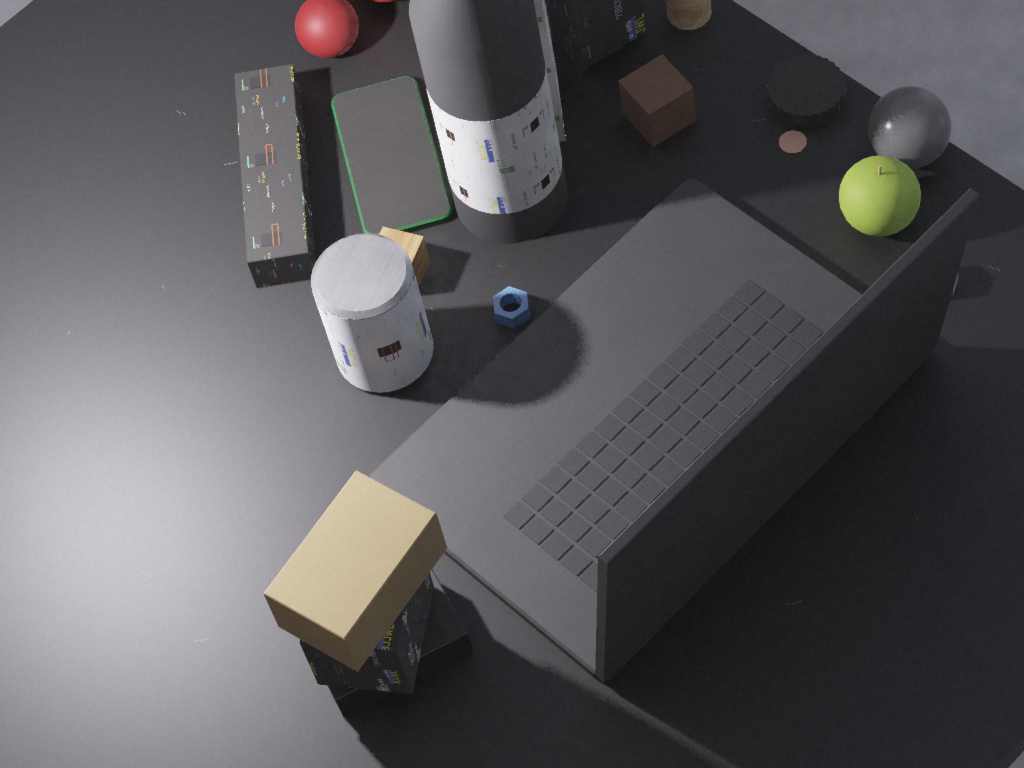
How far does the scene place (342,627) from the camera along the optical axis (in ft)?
5.34

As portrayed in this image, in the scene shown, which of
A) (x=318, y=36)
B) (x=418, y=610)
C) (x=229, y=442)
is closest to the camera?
(x=418, y=610)

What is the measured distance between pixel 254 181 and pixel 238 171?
5.8 centimetres

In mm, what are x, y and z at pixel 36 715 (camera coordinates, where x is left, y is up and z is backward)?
(335, -234, -1788)

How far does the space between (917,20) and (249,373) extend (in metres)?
1.30

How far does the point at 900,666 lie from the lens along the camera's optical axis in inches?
67.99

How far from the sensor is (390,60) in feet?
6.75

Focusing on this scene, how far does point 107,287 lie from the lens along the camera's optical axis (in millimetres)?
1974

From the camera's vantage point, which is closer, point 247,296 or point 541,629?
point 541,629

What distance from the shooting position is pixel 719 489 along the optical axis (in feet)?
5.36

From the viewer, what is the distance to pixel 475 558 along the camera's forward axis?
179.7cm

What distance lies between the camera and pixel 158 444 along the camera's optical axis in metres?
1.89

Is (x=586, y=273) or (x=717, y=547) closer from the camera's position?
(x=717, y=547)

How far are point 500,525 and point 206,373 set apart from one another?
27.3 cm

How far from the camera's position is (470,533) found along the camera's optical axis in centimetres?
180.8

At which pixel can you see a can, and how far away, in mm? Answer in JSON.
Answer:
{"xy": [372, 312], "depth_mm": 1800}

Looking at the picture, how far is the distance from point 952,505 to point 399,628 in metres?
0.41

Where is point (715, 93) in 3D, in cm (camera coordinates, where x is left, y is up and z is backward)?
(-16.1, 22.9, -200.0)
